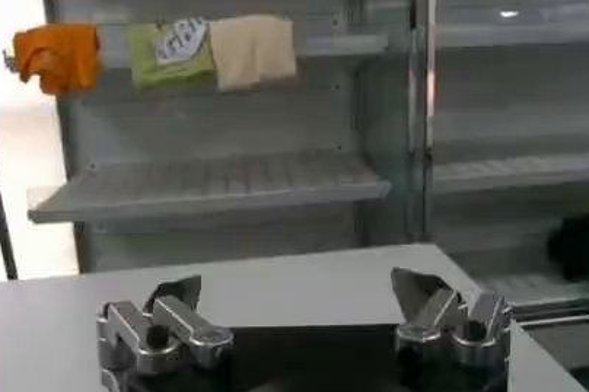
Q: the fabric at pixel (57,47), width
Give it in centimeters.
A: Around 18.6 cm across.
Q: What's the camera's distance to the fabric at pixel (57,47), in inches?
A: 42.7 in, roughly.
